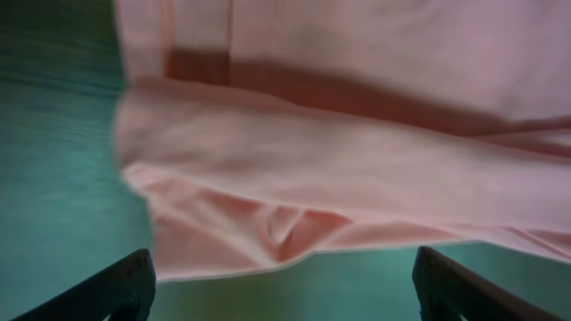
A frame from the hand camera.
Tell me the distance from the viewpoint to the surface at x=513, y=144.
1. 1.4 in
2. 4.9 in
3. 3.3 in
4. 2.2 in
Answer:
2
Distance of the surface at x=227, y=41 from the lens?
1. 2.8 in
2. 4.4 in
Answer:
2
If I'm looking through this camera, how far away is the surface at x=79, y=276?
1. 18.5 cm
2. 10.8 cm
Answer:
1
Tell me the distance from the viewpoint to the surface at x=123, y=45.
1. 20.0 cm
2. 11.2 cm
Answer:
2
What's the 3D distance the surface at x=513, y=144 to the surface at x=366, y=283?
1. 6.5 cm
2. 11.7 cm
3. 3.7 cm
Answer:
2
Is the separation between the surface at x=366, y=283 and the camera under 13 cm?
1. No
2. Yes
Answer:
1
